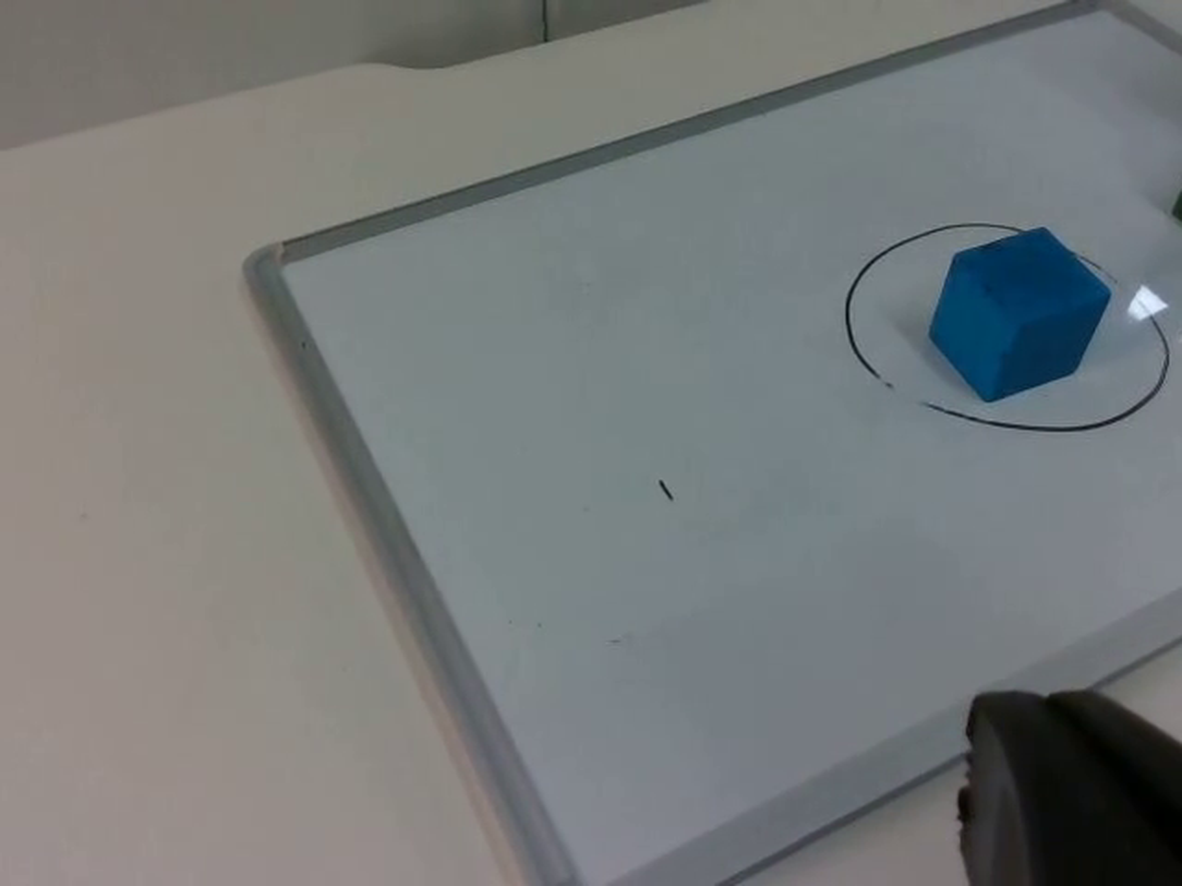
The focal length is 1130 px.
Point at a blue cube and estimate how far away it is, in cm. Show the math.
Pixel: (1020, 309)
Opposite edges: (957, 255), (1072, 370)
Span in the image = sqrt((1072 - 957)^2 + (370 - 255)^2) = 163 px
Physical span: about 7.6 cm
Distance = focal length * physical span / span in the image = 1130 * 7.6 / 163 = 52.7 cm
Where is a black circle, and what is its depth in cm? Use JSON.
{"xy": [966, 226], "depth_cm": 59.9}
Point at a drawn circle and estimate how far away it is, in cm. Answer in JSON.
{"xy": [1142, 401], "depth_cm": 51.4}
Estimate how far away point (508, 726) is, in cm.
41.5
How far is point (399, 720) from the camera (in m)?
0.42
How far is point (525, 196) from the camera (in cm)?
62.7
